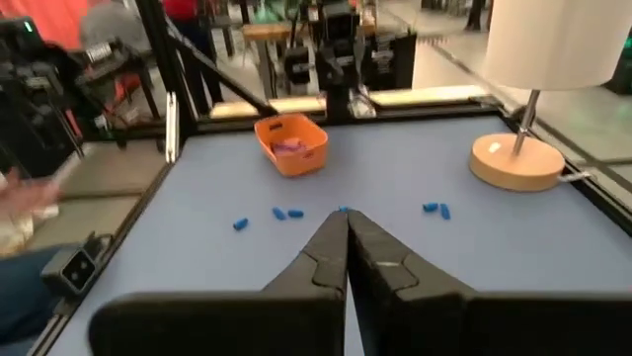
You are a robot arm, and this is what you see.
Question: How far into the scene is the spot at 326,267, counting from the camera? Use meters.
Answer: Approximately 0.068m

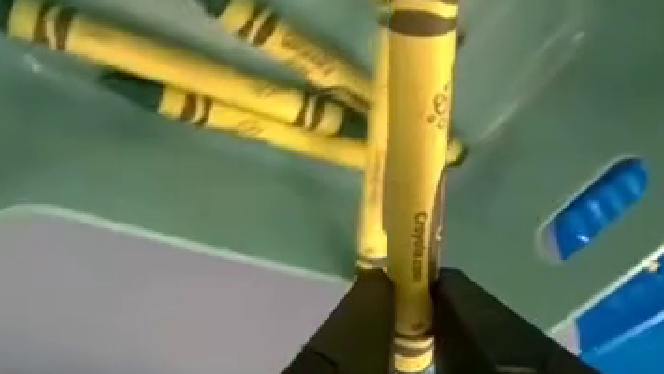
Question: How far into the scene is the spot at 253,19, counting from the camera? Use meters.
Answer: Approximately 0.140m

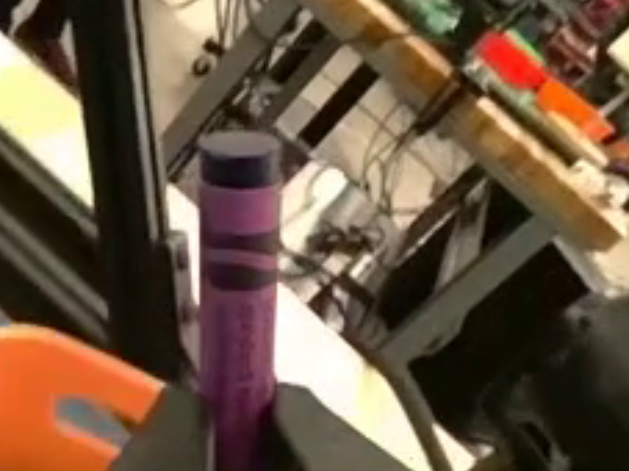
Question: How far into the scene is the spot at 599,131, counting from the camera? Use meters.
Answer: Approximately 1.824m

